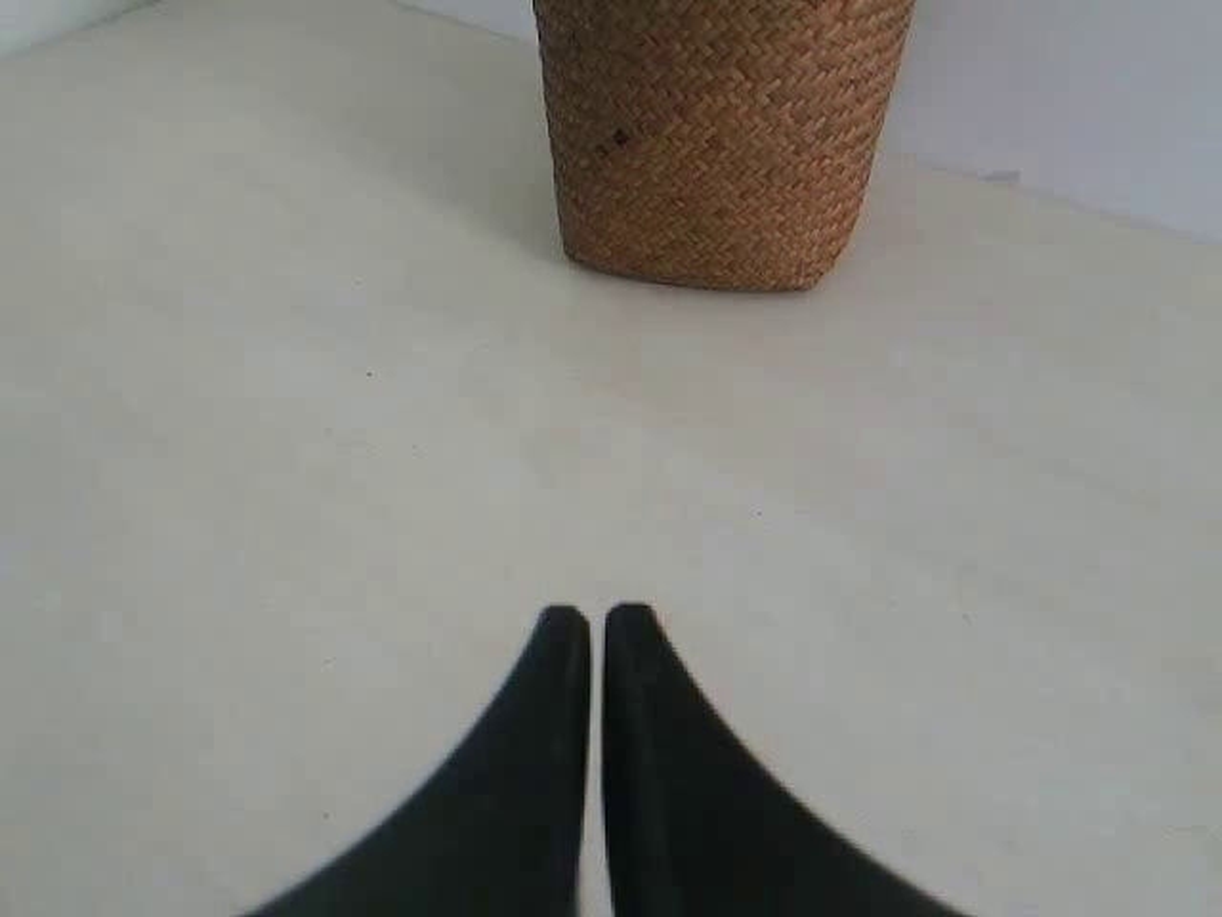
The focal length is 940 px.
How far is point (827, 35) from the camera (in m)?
0.46
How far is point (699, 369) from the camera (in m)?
0.53
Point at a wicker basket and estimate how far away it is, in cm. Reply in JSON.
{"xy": [715, 125], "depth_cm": 49.4}
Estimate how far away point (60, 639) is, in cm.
42.0
